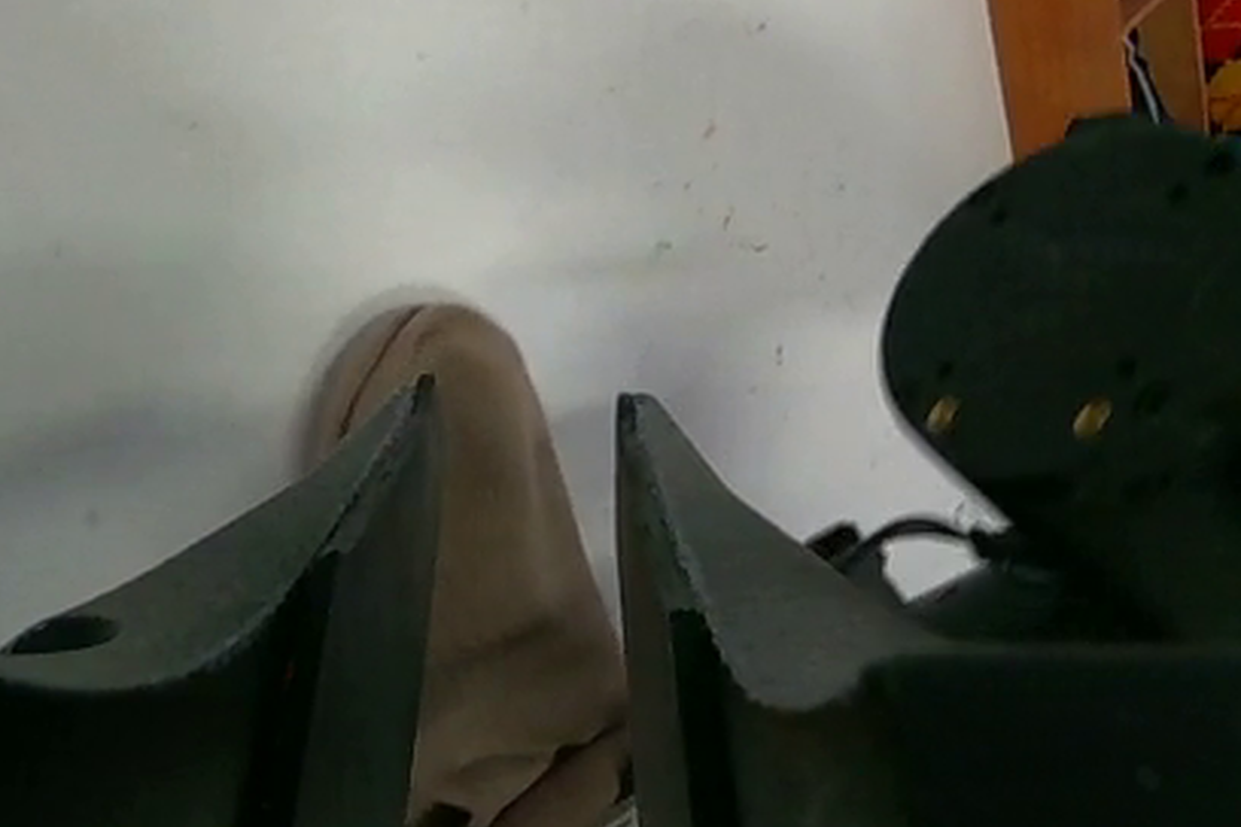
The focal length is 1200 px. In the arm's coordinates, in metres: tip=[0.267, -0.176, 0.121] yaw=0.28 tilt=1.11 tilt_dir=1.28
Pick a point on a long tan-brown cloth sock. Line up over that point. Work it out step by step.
Long tan-brown cloth sock: at (521, 743)
Going straight down, the gripper lands at: (120, 350)
Offset right in the picture ≈ 0.095 m
Offset up in the picture ≈ -0.100 m
Picture right, in the arm's axes = (cos(yaw), sin(yaw)) = (cos(0.28), sin(0.28)) = (0.961, 0.276)
Picture up, in the arm's axes = (-sin(yaw), cos(yaw)) = (-0.276, 0.961)
Move = offset right × picture right + offset up × picture up = 0.095 × (0.961, 0.276) + (-0.100) × (-0.276, 0.961) = (0.119, -0.070) m
Goal = tip + move = (0.267, -0.176) + (0.119, -0.070) = (0.386, -0.246) m
Distance to move = √(0.119² + (-0.070)²) = 0.138 m
Lined up already (within 0.02 m)? 0.138 ≥ 0.02, so no
